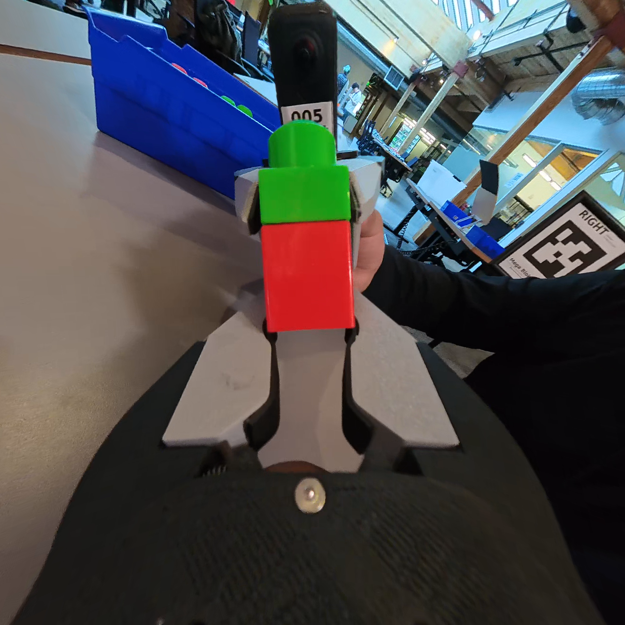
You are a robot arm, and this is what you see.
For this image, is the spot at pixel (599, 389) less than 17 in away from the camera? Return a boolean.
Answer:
true
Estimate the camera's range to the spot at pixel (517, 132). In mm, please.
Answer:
3356 mm from the camera.
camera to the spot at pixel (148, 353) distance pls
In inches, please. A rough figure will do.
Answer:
The spot at pixel (148, 353) sits about 7 in away.
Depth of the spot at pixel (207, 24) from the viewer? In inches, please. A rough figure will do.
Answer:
About 64 in.
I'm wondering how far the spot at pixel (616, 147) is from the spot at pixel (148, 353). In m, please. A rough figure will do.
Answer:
Just about 5.60 m.
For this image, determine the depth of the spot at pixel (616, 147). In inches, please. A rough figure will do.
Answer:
It's 134 in away.
